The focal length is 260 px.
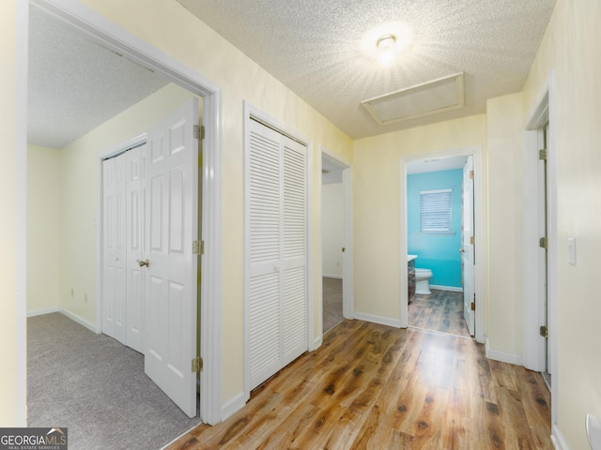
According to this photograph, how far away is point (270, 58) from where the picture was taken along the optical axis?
6.36 ft

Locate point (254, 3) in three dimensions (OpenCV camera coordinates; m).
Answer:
(-0.26, -1.25, 1.47)

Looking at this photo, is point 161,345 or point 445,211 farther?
point 445,211

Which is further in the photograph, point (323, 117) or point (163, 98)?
point (323, 117)

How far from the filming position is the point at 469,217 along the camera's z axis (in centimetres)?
307

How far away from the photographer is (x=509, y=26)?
1.63 meters

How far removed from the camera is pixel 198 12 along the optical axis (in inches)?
60.1

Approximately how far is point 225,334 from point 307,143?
188 centimetres

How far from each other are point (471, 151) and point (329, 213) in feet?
14.1

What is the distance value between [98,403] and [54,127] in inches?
127

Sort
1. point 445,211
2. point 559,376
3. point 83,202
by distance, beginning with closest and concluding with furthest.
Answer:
point 559,376 < point 83,202 < point 445,211

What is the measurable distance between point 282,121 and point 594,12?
182 cm

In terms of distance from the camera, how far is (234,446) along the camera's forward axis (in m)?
1.45

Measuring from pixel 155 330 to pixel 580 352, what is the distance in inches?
98.7

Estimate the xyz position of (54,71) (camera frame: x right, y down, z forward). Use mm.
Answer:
(-1971, -1232, 2096)

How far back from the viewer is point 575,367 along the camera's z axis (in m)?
1.22

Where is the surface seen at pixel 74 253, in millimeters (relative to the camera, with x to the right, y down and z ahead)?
(-3169, 402, 3664)

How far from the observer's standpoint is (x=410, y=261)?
13.9ft

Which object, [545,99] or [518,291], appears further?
[518,291]

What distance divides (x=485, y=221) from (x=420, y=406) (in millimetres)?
1982

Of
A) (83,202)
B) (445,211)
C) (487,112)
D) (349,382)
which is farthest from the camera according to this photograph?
(445,211)

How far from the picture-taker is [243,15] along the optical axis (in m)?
1.55

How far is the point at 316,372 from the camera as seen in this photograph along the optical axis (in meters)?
2.23
